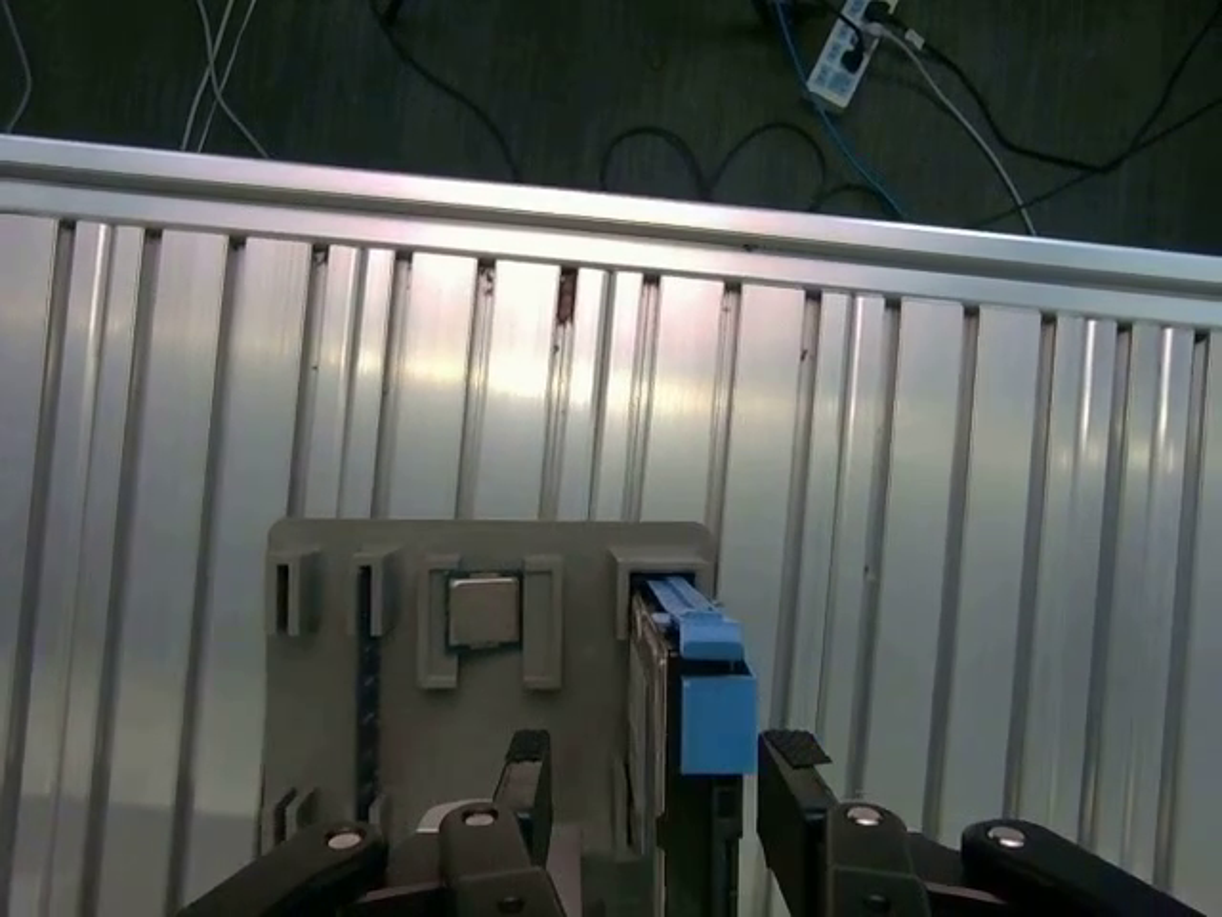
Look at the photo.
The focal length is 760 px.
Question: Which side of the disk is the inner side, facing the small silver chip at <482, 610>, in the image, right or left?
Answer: left

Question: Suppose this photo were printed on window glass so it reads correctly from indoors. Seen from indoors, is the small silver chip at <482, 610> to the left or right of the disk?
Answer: left

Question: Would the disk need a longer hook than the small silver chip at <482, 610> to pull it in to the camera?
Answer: no

